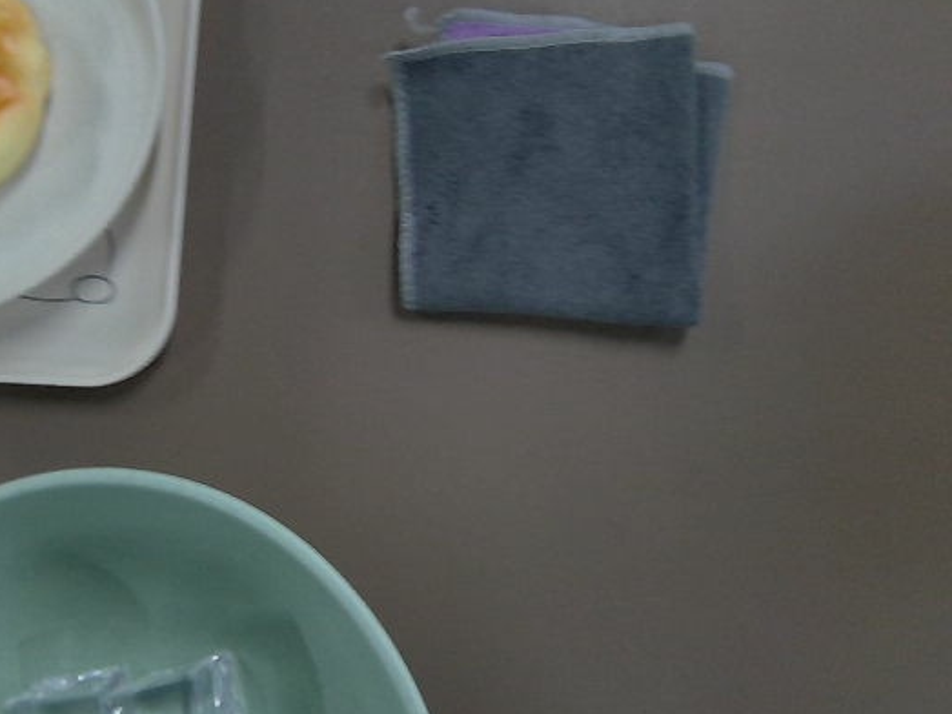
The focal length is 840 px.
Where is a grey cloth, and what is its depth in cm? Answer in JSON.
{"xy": [557, 142], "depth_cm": 34.7}
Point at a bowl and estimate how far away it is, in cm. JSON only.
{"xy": [84, 567], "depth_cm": 19.5}
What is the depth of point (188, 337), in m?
0.359
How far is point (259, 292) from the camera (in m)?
0.359
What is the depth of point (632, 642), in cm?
34.1
